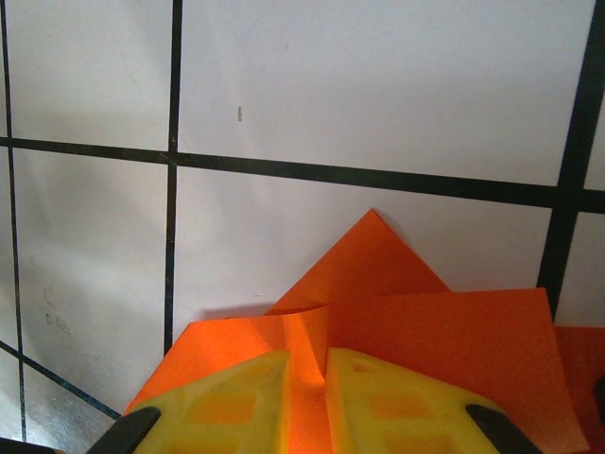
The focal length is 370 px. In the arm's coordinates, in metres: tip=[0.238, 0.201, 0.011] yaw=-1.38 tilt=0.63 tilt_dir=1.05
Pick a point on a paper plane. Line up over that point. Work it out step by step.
Paper plane: pixel (444, 322)
Where the gripper would land: (310, 368)
Offset right in the picture ≈ 0.032 m
Offset up in the picture ≈ 0.017 m
Picture right, in the arm's axes = (cos(yaw), sin(yaw)) = (cos(-1.38), sin(-1.38)) = (0.190, -0.982)
Picture up, in the arm's axes = (-sin(yaw), cos(yaw)) = (0.982, 0.190)
Move = offset right × picture right + offset up × picture up = 0.032 × (0.190, -0.982) + 0.017 × (0.982, 0.190) = (0.023, -0.028) m
Goal = tip + move = (0.238, 0.201) + (0.023, -0.028) = (0.261, 0.173) m
Distance to move = √(0.023² + (-0.028)²) = 0.036 m
Lined up already (within 0.02 m)? 0.036 ≥ 0.02, so no
